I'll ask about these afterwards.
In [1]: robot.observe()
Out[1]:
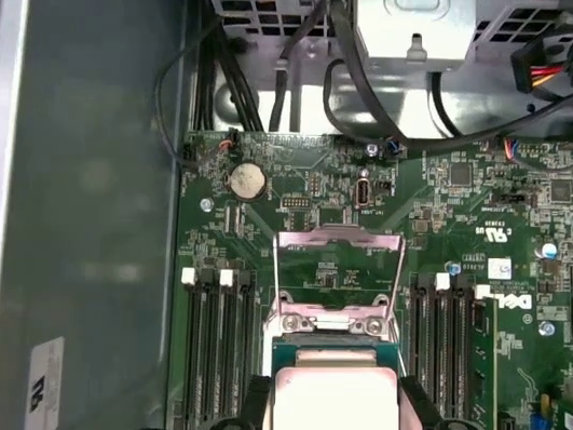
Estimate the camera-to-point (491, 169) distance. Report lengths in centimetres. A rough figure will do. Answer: 24 centimetres
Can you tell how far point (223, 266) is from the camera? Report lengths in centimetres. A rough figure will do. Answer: 25 centimetres
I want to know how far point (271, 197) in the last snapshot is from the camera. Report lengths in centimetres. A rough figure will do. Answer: 25 centimetres
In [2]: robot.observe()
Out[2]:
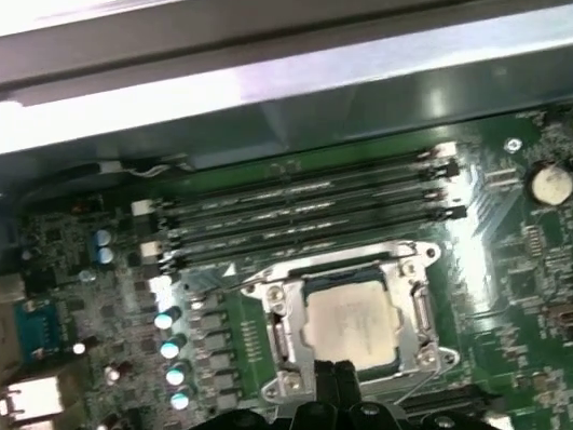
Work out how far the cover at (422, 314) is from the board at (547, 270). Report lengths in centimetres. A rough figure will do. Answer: 7 centimetres
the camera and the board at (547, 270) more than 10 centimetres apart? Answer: Yes
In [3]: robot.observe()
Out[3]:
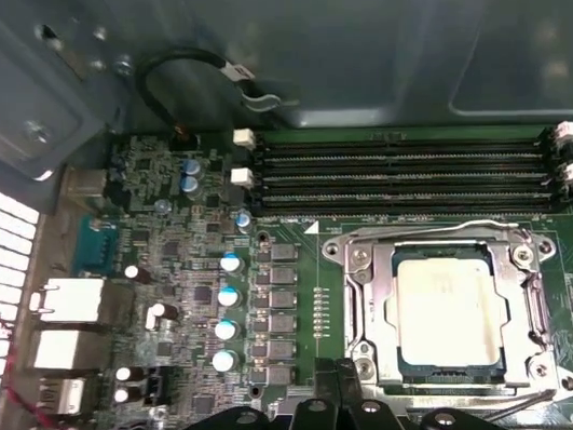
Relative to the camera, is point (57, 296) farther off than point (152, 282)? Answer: No
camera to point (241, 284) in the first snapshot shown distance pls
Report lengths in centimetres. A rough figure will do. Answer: 23 centimetres
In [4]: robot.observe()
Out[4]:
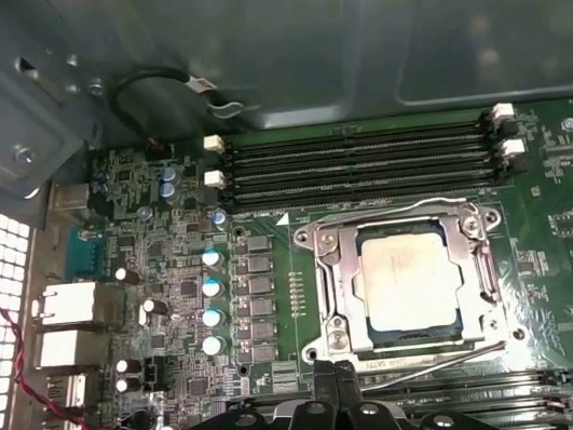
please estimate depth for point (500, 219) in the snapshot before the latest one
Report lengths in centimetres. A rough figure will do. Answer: 19 centimetres
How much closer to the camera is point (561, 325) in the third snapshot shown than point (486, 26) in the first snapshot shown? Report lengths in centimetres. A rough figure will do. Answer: 6 centimetres
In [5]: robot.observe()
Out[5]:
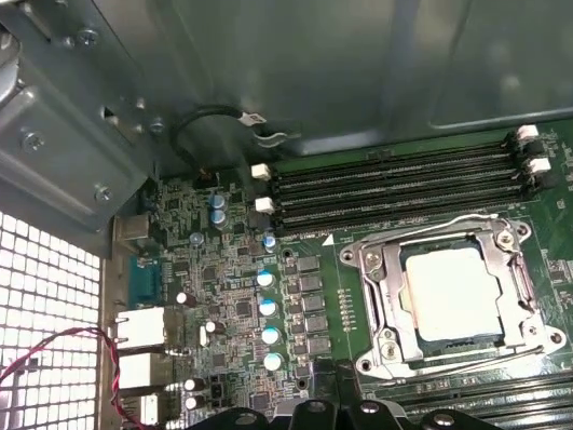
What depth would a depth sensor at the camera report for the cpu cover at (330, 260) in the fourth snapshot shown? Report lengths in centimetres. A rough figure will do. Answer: 20 centimetres
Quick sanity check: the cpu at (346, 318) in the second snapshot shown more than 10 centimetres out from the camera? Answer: Yes
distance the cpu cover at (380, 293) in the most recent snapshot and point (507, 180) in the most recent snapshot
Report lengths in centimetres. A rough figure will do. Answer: 9 centimetres
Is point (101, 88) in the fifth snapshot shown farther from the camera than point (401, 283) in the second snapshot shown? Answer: No
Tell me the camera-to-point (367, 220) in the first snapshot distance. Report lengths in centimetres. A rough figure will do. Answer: 24 centimetres
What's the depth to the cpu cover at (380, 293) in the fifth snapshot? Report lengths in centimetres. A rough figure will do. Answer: 21 centimetres
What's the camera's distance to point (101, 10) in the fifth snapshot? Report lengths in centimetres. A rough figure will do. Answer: 14 centimetres
